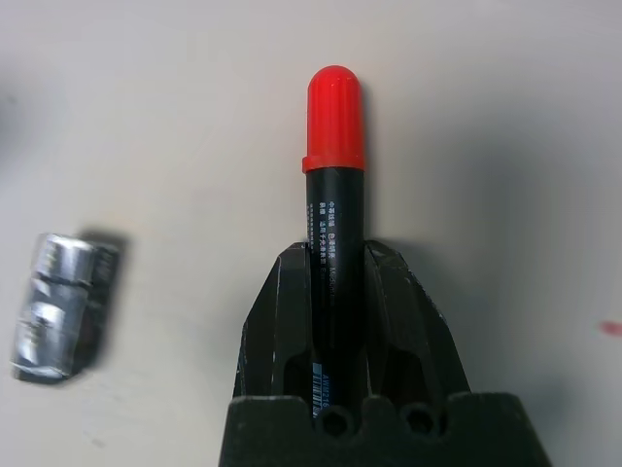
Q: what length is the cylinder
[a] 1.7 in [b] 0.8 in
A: [a]
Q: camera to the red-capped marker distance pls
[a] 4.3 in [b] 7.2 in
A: [a]
